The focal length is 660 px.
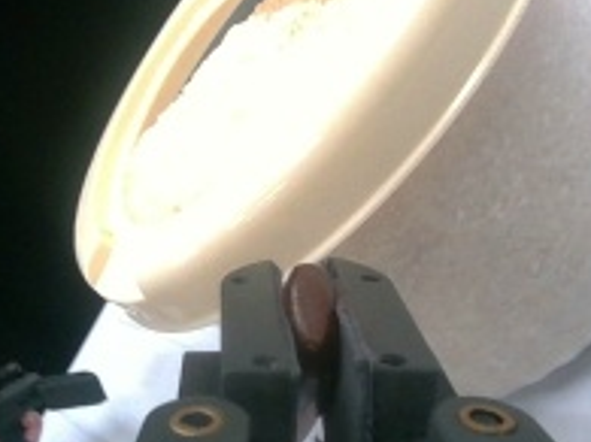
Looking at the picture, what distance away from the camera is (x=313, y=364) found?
0.314 feet

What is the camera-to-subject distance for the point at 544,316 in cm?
20.3

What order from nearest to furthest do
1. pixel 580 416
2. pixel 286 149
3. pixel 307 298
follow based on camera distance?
pixel 307 298, pixel 286 149, pixel 580 416

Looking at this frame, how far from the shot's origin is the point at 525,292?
0.20 meters

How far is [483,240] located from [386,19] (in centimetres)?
6.5

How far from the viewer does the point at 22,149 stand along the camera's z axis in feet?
3.77

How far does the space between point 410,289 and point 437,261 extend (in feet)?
0.04

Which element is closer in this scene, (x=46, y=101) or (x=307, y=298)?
(x=307, y=298)

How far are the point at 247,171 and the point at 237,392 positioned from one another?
91 millimetres

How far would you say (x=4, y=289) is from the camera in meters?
1.13

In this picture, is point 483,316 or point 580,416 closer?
point 483,316

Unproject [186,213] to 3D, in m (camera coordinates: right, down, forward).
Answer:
(-0.029, -0.002, 0.175)

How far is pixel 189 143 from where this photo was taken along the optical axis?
239 mm

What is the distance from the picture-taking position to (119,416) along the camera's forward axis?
1.551 ft

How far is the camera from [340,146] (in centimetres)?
14.9

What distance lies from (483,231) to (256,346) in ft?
0.37

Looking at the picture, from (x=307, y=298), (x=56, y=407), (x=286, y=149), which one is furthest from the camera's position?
(x=56, y=407)

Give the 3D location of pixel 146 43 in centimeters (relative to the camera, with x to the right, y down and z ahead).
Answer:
(-28.9, -34.1, 128.5)

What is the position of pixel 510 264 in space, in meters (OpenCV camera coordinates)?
(0.059, 0.013, 0.188)

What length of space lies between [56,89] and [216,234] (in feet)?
3.70

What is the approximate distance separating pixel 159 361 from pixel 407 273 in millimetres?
336

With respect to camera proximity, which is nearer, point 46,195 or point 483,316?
point 483,316

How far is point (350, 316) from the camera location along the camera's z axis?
9.0 cm
